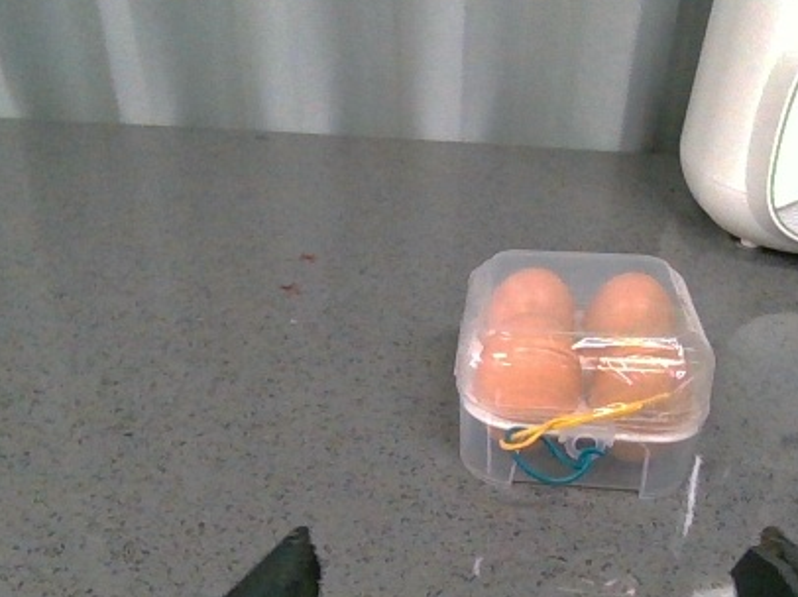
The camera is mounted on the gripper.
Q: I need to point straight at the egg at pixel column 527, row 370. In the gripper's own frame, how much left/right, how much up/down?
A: 18 millimeters to the right, 70 millimeters down.
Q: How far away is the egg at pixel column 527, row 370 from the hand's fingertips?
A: 194 millimeters.
